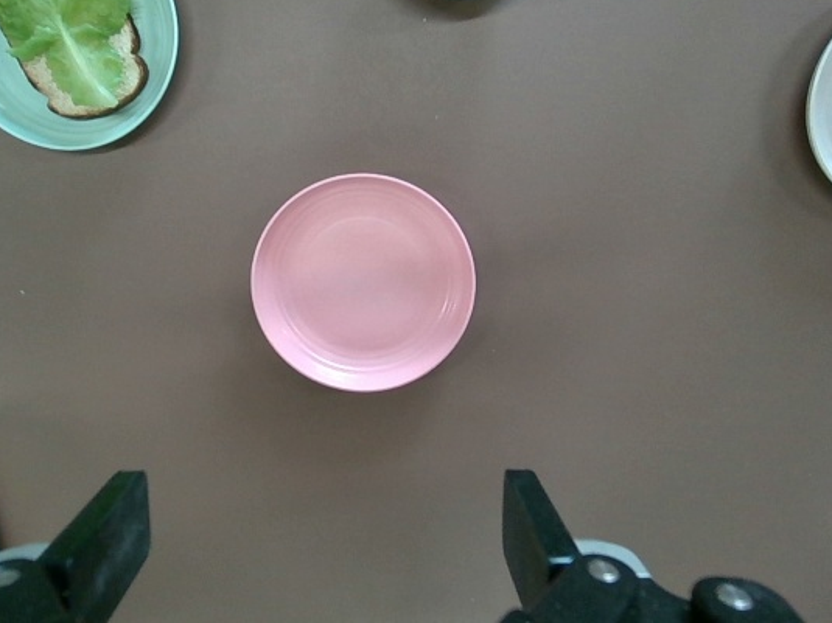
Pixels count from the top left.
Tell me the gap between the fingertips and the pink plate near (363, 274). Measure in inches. 15in, roughly.
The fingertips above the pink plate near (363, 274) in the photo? No.
